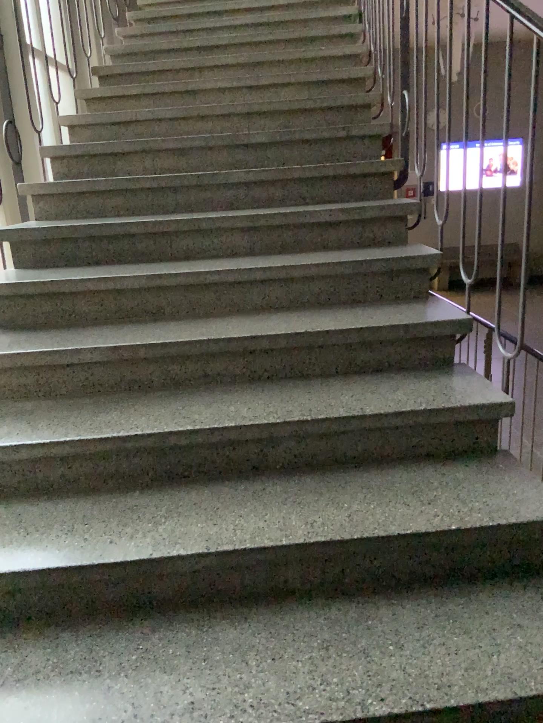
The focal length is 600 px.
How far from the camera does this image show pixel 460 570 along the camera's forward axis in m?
1.37

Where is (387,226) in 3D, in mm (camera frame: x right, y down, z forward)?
(457, -498, 2336)

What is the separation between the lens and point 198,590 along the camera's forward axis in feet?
4.38

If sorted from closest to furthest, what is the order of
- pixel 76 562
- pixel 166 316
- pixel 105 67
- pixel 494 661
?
1. pixel 494 661
2. pixel 76 562
3. pixel 166 316
4. pixel 105 67

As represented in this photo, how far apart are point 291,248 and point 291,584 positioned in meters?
1.32

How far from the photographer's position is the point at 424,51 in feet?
6.86

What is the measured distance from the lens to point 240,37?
3.87 m

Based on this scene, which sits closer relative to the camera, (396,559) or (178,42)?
(396,559)

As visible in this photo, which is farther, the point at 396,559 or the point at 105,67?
the point at 105,67

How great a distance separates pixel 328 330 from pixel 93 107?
222 centimetres

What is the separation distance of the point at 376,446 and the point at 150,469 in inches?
23.7

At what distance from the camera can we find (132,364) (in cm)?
180

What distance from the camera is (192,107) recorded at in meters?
3.10

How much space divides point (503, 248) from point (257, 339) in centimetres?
74

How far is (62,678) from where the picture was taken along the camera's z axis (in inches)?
45.9

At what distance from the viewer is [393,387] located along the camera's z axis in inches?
67.7

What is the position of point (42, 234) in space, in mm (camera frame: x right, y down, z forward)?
(-872, -457, 2293)

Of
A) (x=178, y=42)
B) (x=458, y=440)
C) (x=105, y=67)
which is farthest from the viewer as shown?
(x=178, y=42)

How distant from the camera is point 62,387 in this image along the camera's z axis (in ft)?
5.94

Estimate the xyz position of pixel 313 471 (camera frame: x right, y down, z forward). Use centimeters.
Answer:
(12, 31, 159)

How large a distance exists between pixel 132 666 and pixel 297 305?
1.24 metres

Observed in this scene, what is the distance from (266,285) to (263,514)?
906 mm

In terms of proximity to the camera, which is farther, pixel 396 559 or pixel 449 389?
pixel 449 389
